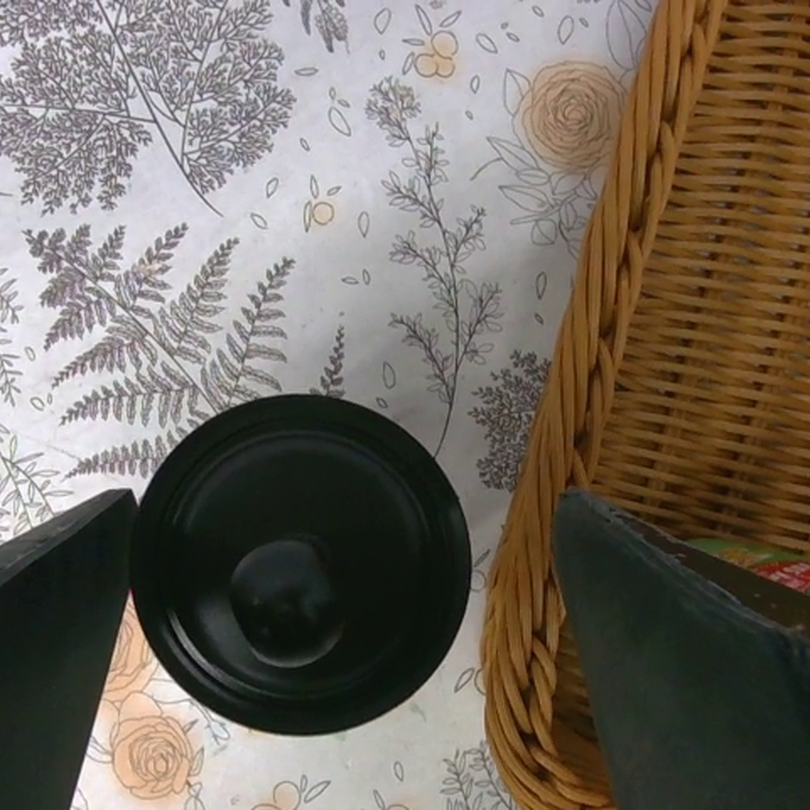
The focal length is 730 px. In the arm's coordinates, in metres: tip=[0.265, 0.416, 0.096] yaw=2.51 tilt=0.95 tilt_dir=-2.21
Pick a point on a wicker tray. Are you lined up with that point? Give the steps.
Wicker tray: at (804, 361)
Where the gripper would land if lowered straight down: (342, 502)
Gap right in the image ~ 0.150 m
Gap up in the image ~ 0.041 m
Image right, in the arm's axes = (cos(yaw), sin(yaw)) = (cos(2.51), sin(2.51)) = (-0.807, 0.590)
Image up, in the arm's axes = (-sin(yaw), cos(yaw)) = (-0.590, -0.807)
Move = gap right * image right + gap up * image up = 0.150 * (-0.807, 0.590) + 0.041 * (-0.590, -0.807) = (-0.145, 0.055) m
New position = tip + move = (0.265, 0.416) + (-0.145, 0.055) = (0.120, 0.471) m
Distance to move = sqrt((-0.145)**2 + 0.055**2) = 0.155 m
Lined up (within 0.02 m)? 0.155 >= 0.02, so no
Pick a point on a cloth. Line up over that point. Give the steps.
Cloth: at (24, 226)
Where the gripper would land if lowered straight down: (342, 502)
Gap right in the image ~ -0.107 m
Gap up in the image ~ 0.090 m
Image right, in the arm's axes = (cos(yaw), sin(yaw)) = (cos(2.51), sin(2.51)) = (-0.807, 0.590)
Image up, in the arm's axes = (-sin(yaw), cos(yaw)) = (-0.590, -0.807)
Move = gap right * image right + gap up * image up = -0.107 * (-0.807, 0.590) + 0.090 * (-0.590, -0.807) = (0.033, -0.136) m
New position = tip + move = (0.265, 0.416) + (0.033, -0.136) = (0.298, 0.280) m
Distance to move = sqrt(0.033**2 + (-0.136)**2) = 0.140 m
Lined up before the move (within 0.02 m)? 0.140 >= 0.02, so no
